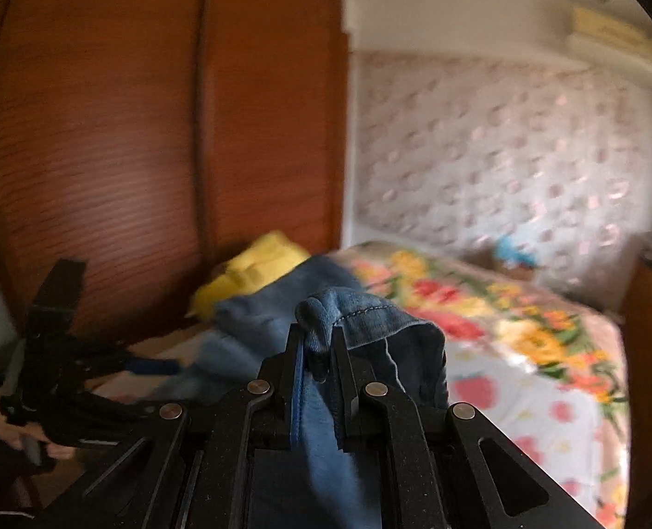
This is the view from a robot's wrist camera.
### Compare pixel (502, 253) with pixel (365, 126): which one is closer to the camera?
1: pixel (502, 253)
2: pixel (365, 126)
1: pixel (502, 253)

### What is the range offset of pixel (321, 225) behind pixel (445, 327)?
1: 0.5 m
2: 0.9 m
1: 0.5 m

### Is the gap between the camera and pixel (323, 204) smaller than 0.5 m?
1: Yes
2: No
2: No

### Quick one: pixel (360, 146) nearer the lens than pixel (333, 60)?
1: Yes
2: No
2: No

